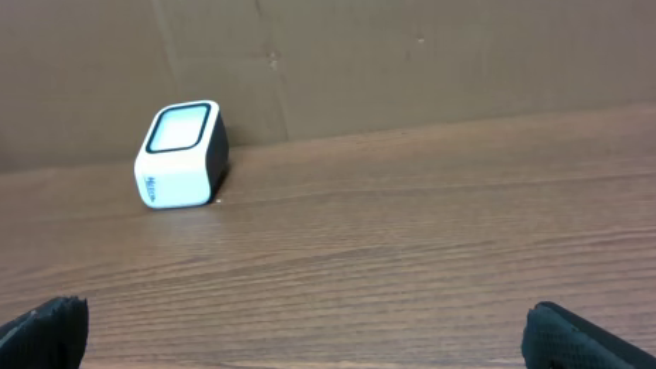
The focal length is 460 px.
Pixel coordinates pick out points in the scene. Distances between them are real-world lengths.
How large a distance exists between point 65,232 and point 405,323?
1.360 ft

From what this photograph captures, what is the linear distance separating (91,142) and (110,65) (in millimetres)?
142

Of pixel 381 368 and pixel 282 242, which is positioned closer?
pixel 381 368

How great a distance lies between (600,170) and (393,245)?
222 millimetres

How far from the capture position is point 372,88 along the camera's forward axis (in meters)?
0.600

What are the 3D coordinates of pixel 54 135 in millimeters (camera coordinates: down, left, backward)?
(-79, 439, -708)

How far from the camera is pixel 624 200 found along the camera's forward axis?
1.346ft

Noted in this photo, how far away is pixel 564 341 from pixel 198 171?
0.462 meters

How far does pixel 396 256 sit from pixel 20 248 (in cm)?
42.7

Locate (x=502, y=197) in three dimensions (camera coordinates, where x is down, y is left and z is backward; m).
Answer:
(0.011, -0.165, -0.445)

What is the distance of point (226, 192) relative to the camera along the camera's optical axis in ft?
1.788

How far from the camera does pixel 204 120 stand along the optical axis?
54.5 centimetres

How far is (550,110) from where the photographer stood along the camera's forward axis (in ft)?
1.921

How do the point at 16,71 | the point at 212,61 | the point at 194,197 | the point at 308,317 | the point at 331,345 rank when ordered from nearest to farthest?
the point at 331,345 → the point at 308,317 → the point at 194,197 → the point at 212,61 → the point at 16,71

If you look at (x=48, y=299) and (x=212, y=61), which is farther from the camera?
(x=212, y=61)

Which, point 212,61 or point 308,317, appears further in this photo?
point 212,61

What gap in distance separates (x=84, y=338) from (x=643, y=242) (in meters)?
0.395

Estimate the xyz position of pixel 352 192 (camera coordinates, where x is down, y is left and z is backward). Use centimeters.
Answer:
(0.8, -2.6, -49.6)

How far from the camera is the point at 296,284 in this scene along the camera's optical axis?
384 mm

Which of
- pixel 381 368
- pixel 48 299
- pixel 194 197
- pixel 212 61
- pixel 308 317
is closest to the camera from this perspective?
pixel 381 368

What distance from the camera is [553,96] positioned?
0.576 metres

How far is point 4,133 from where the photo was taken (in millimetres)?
721

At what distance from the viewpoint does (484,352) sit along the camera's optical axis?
300mm
